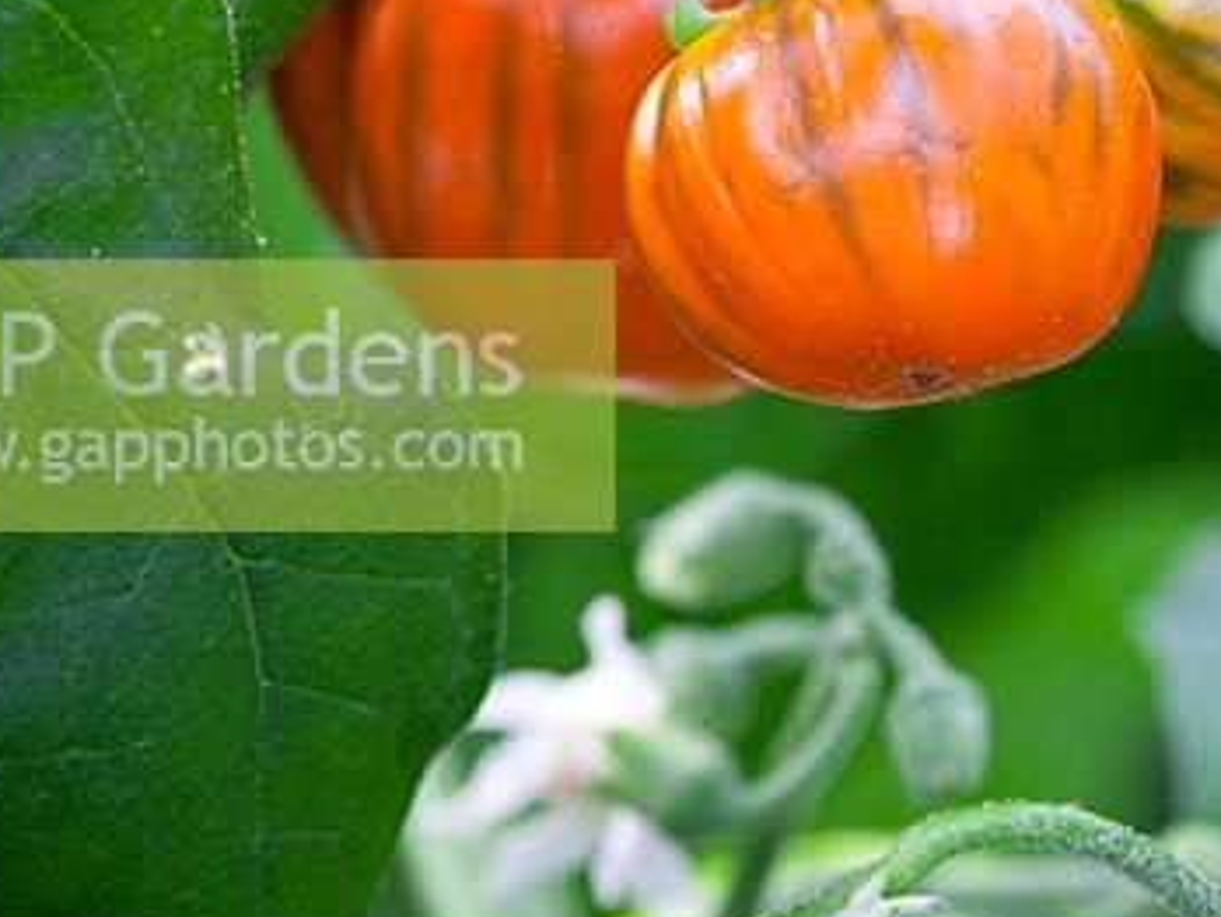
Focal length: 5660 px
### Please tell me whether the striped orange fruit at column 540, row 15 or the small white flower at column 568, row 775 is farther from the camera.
The small white flower is deeper.

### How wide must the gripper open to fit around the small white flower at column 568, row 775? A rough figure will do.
That'd be about 2 centimeters.

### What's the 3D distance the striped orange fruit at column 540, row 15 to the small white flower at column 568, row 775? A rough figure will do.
Estimated: 11 centimeters.

